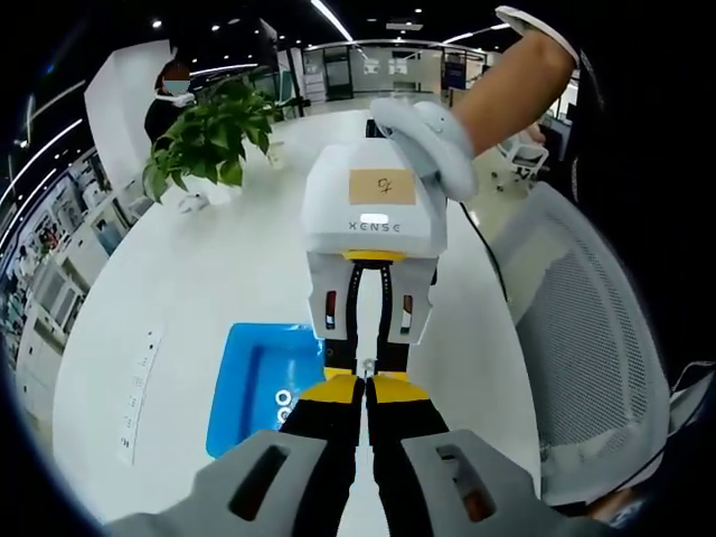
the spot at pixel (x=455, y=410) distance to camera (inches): 8
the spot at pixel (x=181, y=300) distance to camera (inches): 14
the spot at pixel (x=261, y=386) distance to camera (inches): 10
